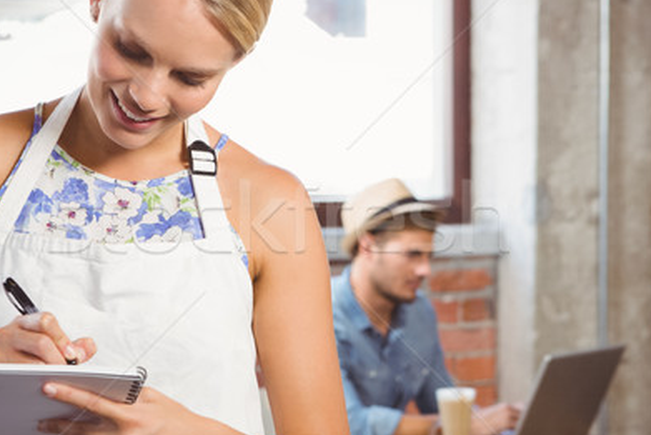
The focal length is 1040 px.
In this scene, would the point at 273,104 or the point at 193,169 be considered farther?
the point at 273,104

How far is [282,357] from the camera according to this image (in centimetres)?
115

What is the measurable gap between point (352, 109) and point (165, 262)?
6.24ft

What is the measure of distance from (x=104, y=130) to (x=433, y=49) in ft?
7.22

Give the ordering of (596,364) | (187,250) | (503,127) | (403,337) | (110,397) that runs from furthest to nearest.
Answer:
1. (503,127)
2. (403,337)
3. (596,364)
4. (187,250)
5. (110,397)

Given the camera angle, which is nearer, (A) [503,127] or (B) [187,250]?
(B) [187,250]

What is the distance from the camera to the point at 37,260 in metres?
1.11

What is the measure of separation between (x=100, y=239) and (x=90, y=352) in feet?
0.51

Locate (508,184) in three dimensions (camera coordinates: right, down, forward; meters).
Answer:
(0.55, -0.10, 3.17)

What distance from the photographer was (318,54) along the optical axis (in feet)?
9.71

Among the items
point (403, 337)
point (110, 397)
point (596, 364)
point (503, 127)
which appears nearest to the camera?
point (110, 397)

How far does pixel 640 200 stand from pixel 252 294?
234 centimetres

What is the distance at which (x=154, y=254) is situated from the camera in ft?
3.75

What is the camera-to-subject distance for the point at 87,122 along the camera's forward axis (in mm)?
1196

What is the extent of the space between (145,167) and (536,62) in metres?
2.09

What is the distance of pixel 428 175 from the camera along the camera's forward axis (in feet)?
10.7

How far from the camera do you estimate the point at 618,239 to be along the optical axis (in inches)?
127

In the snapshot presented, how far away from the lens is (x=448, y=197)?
3287mm

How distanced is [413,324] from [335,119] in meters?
0.63

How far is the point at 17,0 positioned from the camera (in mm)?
2473

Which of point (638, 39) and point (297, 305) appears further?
point (638, 39)

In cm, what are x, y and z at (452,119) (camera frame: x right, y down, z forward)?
(40, -31, 327)

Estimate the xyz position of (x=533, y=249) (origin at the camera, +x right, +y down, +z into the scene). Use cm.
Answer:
(62, 9, 312)
